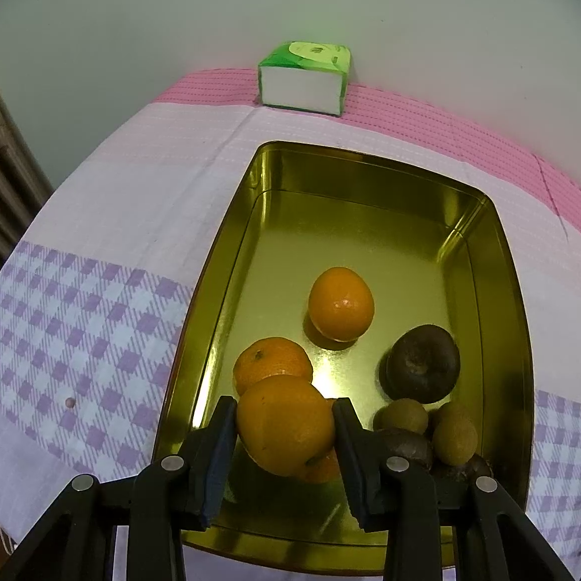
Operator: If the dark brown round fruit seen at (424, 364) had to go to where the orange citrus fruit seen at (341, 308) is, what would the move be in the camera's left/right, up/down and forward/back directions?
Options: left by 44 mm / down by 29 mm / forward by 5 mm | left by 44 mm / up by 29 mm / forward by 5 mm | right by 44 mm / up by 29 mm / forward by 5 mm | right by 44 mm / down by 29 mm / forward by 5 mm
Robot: left by 44 mm / up by 29 mm / forward by 5 mm
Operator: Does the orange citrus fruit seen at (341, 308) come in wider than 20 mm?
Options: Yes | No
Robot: Yes
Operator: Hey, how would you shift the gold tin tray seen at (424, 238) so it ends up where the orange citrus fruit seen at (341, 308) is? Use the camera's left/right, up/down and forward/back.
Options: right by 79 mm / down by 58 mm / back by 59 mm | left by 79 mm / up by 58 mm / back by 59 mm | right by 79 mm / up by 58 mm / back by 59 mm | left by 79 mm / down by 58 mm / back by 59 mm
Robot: left by 79 mm / down by 58 mm / back by 59 mm
